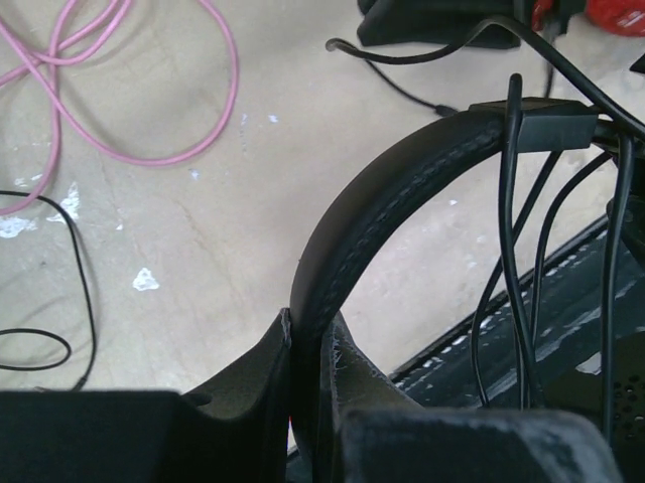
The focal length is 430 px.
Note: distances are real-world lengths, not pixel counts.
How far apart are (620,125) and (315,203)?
0.246 m

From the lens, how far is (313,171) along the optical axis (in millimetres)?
339

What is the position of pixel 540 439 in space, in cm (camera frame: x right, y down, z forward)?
(1.6, 1.5, 3.1)

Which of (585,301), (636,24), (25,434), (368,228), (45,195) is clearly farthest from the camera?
(585,301)

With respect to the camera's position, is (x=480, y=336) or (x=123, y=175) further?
(x=480, y=336)

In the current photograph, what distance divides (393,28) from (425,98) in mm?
144

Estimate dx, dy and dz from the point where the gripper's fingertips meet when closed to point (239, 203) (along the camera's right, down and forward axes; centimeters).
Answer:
(-6.0, -5.5, 18.0)

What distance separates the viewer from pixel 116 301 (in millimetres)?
315

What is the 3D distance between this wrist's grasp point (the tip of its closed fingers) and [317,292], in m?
0.039

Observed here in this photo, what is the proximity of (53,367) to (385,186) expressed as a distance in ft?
1.006

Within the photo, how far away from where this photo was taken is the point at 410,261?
36.6 cm

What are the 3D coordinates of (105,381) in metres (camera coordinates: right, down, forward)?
(-0.158, 0.102, 0.319)

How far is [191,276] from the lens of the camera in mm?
325

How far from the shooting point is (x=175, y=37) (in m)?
0.306

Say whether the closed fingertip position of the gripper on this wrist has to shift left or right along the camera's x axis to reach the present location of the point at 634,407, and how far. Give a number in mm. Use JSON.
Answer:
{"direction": "right", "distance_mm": 121}

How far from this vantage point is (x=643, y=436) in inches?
5.89

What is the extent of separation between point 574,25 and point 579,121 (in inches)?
14.00

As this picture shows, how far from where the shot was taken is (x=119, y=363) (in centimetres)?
32.0

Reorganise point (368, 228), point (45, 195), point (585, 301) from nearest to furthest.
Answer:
point (368, 228), point (45, 195), point (585, 301)

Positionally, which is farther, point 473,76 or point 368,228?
point 473,76

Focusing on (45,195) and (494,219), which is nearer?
(45,195)

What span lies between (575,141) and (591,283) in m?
0.361

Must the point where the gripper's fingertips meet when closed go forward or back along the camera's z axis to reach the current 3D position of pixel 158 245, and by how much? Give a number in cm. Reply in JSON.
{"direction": "forward", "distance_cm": 17.0}

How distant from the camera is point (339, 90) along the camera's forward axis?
0.337 metres

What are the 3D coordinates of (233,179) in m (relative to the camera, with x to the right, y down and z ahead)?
(-0.066, -0.046, 0.325)

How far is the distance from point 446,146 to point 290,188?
0.783 ft

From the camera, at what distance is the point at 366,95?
1.123 ft
